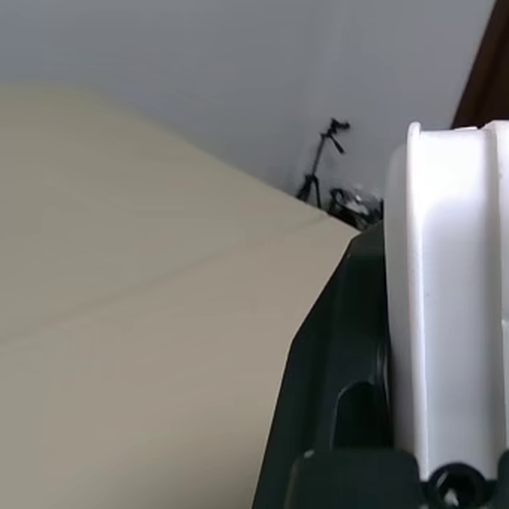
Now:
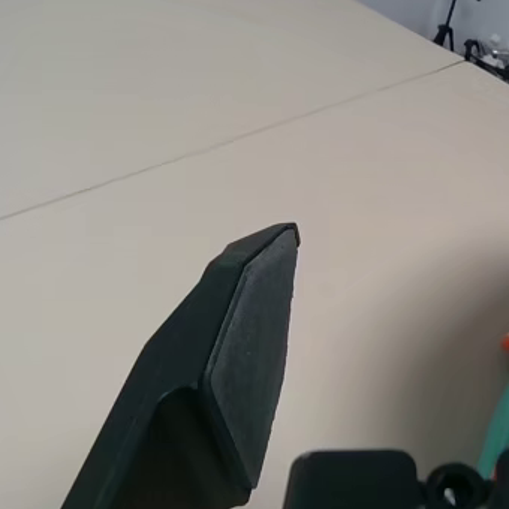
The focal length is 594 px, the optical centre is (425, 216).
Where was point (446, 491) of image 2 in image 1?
on the gripper
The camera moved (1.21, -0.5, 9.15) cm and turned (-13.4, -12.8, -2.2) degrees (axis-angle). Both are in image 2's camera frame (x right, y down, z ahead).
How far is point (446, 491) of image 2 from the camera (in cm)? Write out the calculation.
Same point in image 1: it moves with the camera, so can't triangulate
Depth: about 6.5 cm
